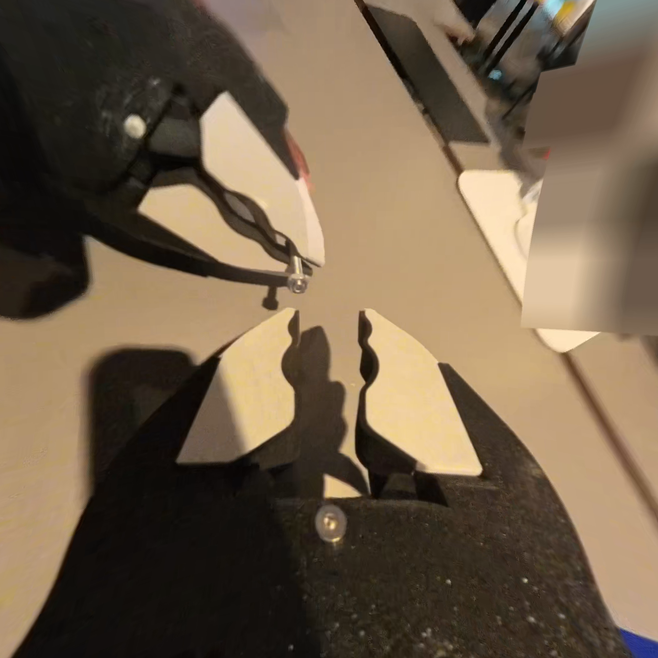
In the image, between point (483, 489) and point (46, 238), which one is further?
point (46, 238)

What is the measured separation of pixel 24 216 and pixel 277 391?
0.183 metres

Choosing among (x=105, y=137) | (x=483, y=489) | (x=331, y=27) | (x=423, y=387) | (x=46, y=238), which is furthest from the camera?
(x=331, y=27)

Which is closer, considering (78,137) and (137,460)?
(137,460)

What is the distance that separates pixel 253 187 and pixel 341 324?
0.342 feet

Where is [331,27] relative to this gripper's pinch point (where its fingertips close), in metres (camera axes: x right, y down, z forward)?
(0.004, -0.356, 0.193)

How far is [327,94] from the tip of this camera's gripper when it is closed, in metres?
0.272

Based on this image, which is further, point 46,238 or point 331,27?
point 331,27

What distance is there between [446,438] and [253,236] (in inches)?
5.11

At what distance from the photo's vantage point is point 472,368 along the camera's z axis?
0.230 m

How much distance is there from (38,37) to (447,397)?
6.35 inches

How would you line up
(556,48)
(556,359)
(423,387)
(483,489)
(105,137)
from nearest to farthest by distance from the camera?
(483,489) → (423,387) → (105,137) → (556,359) → (556,48)

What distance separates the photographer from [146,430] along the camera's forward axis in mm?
68

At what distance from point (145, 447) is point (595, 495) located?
0.335 metres

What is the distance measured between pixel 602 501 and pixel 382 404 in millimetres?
296

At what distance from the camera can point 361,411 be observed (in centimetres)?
7.5

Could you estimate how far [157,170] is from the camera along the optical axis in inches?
4.90

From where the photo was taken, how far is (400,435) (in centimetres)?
6.8

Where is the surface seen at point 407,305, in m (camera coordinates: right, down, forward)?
(0.065, -0.019, 0.227)

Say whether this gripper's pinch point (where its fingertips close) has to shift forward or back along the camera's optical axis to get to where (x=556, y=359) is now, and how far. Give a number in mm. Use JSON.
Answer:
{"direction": "forward", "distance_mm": 132}

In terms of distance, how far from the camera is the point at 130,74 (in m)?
0.092

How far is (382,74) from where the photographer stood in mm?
340

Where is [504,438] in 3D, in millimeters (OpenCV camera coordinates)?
(43, 27, 68)

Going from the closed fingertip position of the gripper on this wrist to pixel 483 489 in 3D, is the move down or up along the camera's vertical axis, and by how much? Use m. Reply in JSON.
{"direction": "down", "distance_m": 0.044}

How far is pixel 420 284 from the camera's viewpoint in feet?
0.789

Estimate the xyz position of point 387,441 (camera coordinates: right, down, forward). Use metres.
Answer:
(0.014, 0.027, 0.066)

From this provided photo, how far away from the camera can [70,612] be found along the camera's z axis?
0.042 metres
